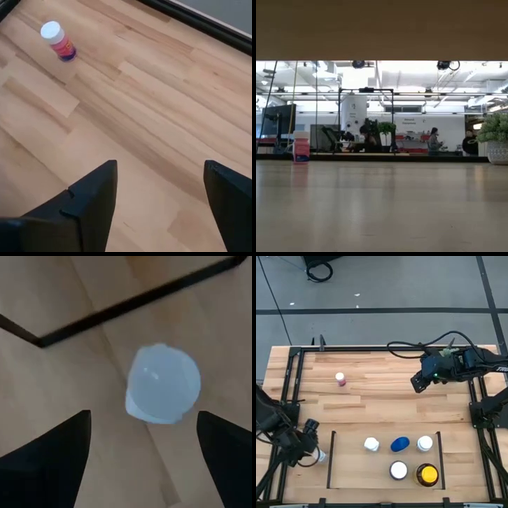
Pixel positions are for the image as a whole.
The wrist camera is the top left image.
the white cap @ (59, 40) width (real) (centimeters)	4.1
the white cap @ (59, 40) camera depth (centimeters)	42.7
